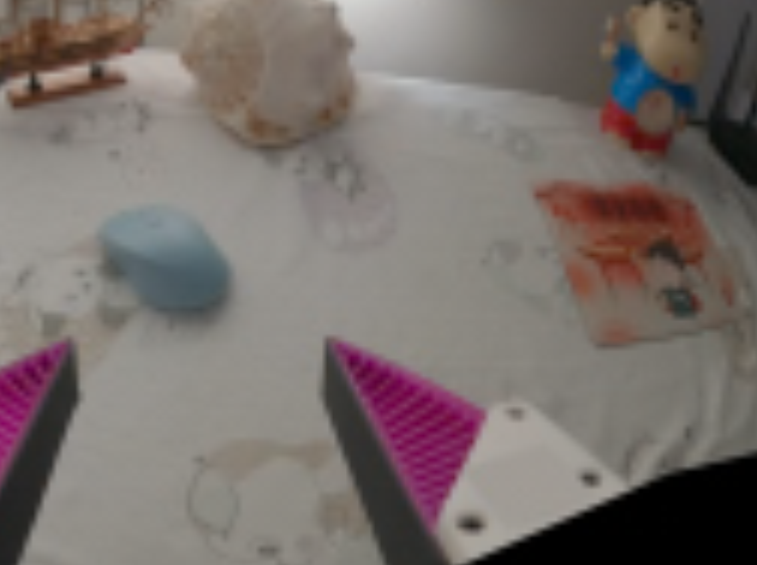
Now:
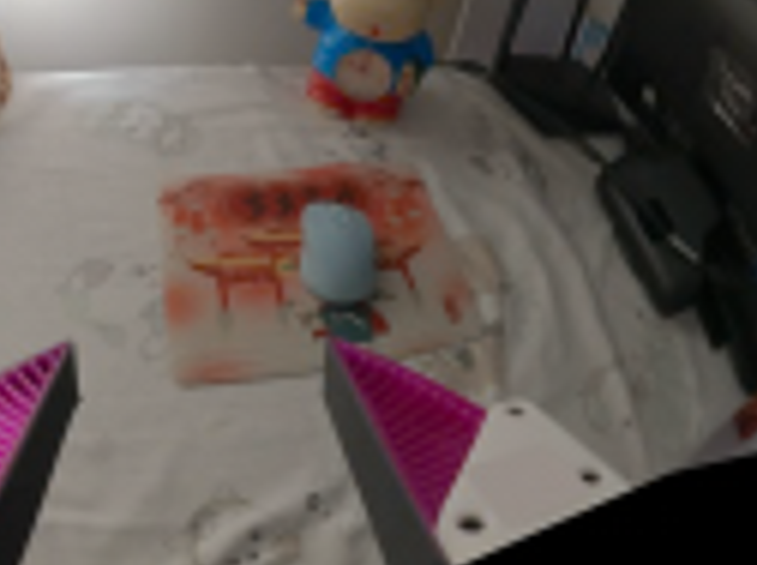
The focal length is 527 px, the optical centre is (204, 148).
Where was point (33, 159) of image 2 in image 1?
[409, 146]
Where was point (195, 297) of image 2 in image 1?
[588, 276]
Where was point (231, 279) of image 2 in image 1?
[607, 263]
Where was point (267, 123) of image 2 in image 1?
[584, 145]
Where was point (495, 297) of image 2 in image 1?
[746, 291]
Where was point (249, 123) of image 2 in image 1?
[572, 143]
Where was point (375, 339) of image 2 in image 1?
[695, 315]
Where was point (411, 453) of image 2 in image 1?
on the gripper
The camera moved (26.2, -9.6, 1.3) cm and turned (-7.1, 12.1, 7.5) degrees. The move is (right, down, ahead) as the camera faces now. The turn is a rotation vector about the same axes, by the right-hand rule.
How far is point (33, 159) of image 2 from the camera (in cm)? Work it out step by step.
In image 1: (409, 146)
Lens distortion: too large to triangulate
Depth by eye: about 51.0 cm
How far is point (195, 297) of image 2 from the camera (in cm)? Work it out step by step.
In image 1: (588, 276)
Lens distortion: too large to triangulate
Depth by eye: about 40.7 cm
